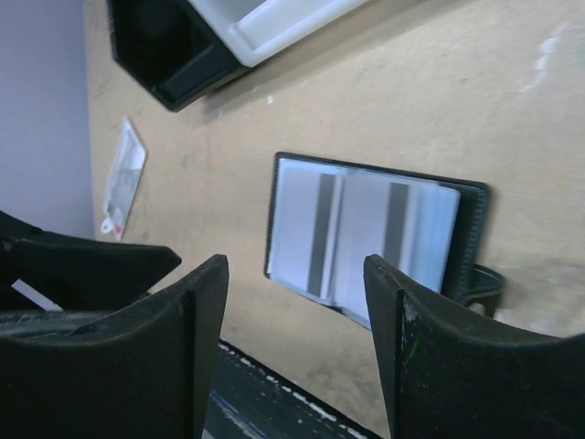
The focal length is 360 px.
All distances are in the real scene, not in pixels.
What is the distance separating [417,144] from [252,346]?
235mm

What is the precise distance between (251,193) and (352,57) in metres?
0.140

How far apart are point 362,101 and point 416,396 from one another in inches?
7.39

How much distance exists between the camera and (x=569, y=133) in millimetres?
155

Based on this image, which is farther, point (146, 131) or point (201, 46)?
point (146, 131)

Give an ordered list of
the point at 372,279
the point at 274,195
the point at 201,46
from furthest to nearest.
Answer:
the point at 201,46
the point at 274,195
the point at 372,279

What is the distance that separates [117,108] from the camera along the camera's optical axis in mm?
519

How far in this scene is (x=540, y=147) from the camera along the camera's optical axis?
0.532 feet

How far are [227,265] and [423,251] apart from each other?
0.109 metres

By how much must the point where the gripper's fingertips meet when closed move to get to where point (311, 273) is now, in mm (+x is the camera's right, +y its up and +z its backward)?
(10, -19, -109)

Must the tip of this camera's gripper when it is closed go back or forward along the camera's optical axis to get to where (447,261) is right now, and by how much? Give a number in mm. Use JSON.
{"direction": "forward", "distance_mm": 34}

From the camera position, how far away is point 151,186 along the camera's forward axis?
459 millimetres

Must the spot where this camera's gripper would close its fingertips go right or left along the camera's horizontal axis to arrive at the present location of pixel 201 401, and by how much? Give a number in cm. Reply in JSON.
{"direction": "left", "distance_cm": 2.7}

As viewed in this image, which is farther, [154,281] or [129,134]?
[129,134]

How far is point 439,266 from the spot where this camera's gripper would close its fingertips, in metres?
0.082

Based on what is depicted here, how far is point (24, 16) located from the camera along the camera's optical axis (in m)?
0.566

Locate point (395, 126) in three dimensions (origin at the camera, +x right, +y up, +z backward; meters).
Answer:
(0.058, 0.058, -0.213)

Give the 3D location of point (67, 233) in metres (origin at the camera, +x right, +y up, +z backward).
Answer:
(-0.425, -0.017, -0.653)

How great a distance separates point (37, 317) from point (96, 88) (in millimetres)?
552

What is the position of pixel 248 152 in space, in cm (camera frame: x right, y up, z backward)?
(-4.4, 6.3, -31.3)

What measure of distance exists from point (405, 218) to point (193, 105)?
268 millimetres

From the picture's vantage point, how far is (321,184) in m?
0.245

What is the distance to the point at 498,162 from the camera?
17.5 centimetres

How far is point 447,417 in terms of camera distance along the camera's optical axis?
0.068 m

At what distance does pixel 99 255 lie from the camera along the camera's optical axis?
7.56 inches

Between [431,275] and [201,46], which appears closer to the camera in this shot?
[431,275]

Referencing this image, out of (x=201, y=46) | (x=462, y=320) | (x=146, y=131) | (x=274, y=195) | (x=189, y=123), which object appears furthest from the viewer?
(x=146, y=131)
